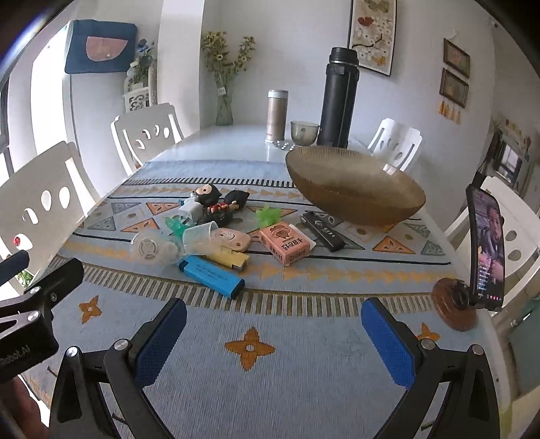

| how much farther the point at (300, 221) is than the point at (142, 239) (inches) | 4 |
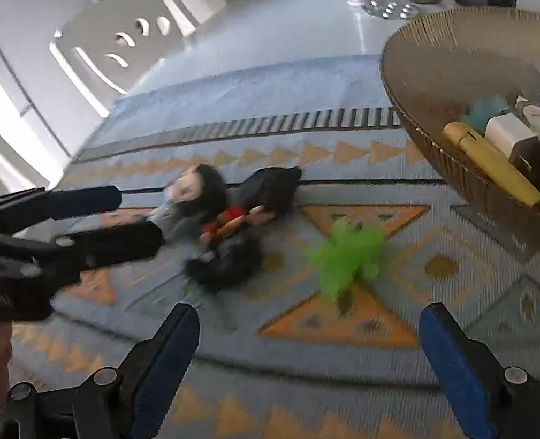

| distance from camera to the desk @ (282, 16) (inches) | 20 |
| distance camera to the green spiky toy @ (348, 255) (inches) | 6 |
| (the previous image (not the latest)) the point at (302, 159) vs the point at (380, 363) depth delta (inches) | 9 |
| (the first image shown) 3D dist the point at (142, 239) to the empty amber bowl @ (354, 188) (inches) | 16 |
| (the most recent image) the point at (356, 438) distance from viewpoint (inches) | 5 |
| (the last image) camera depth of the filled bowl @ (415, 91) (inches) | 7 |
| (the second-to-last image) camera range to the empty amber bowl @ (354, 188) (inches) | 16 |
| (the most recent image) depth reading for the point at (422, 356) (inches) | 5 |
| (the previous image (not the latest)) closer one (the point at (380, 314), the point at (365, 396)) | point at (380, 314) |
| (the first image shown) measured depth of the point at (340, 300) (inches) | 8 |
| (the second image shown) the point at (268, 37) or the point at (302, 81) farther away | point at (268, 37) |
